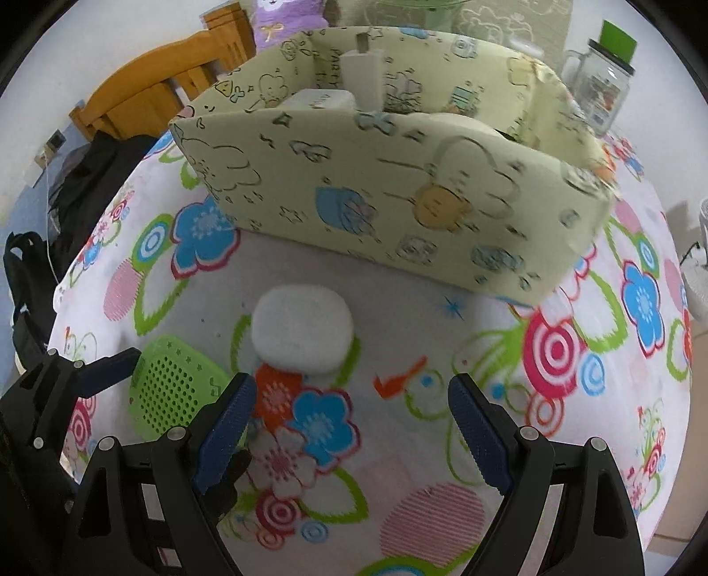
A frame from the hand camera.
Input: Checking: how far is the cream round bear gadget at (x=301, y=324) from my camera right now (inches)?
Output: 5.2 in
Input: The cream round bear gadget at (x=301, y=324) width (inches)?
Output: 2.1 in
